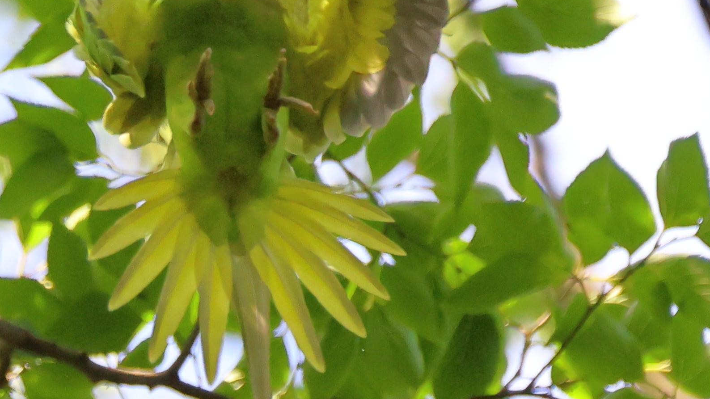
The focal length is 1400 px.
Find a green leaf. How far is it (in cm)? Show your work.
Location: (457, 146)
Edge pixels: (443, 201), (471, 90)
Apparent size = sqrt((471 - 443)**2 + (201 - 90)**2) = 114 px
Physical size ~ 3.8 cm
Depth = focal length * physical size / apparent size = 1400 * 3.8 / 114 = 46.7 cm
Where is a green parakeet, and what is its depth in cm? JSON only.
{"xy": [266, 25], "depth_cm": 48.0}
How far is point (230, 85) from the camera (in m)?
0.47
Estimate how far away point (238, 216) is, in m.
0.48
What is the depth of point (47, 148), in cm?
49.6
